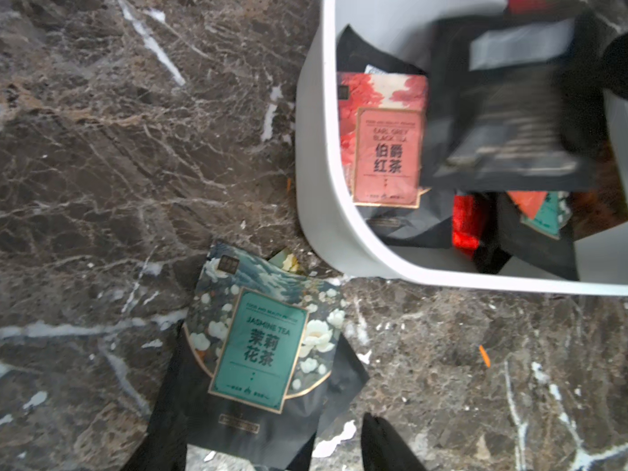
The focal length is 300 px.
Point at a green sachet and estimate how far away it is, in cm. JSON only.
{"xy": [259, 348], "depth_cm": 14.6}
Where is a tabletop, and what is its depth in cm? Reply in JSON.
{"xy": [22, 209], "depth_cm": 13.7}
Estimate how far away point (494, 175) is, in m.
0.16
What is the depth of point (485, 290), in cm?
22.5
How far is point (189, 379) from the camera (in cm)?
13.8
